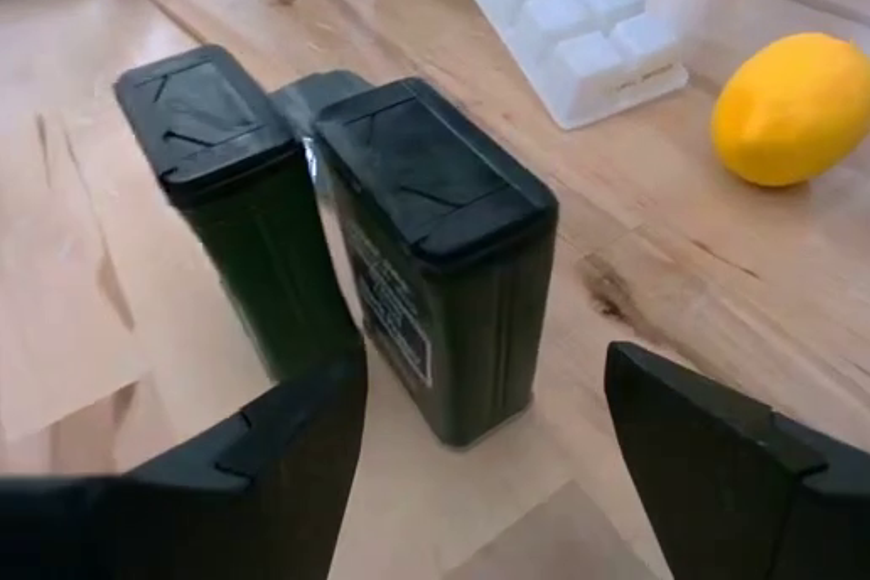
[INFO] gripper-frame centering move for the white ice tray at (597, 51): 0.056 m to the right / 0.064 m up
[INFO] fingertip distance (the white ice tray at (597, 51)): 0.181 m
